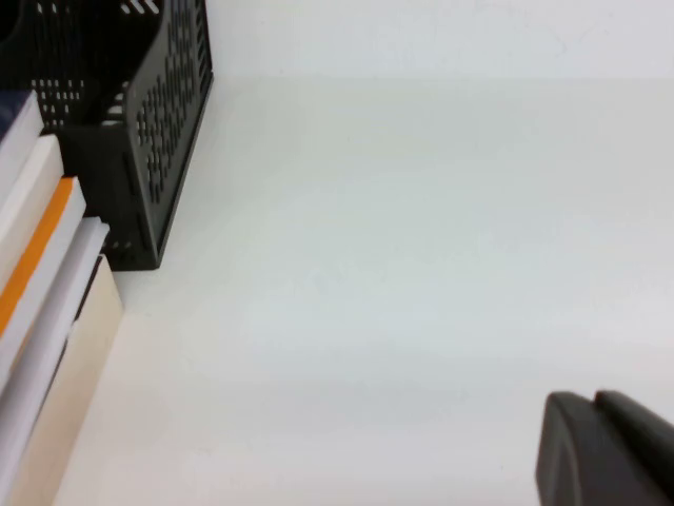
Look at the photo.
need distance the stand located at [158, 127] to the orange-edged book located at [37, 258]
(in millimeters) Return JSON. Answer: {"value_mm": 135}
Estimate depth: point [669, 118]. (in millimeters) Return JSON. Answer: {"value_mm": 523}
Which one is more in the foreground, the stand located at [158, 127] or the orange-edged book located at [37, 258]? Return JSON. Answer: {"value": "orange-edged book"}
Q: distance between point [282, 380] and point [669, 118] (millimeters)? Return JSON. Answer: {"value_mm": 403}
